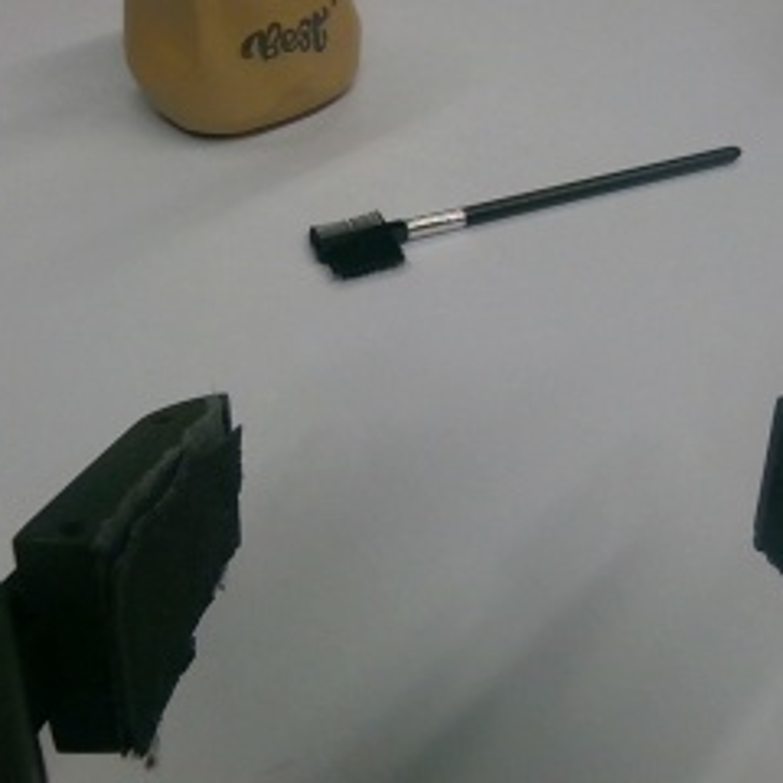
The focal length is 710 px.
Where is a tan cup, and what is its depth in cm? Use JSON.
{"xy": [236, 60], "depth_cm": 23.4}
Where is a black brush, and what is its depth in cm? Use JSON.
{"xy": [357, 243], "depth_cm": 22.5}
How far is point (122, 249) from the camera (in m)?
0.222
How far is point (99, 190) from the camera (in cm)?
23.8
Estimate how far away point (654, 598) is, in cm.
16.4
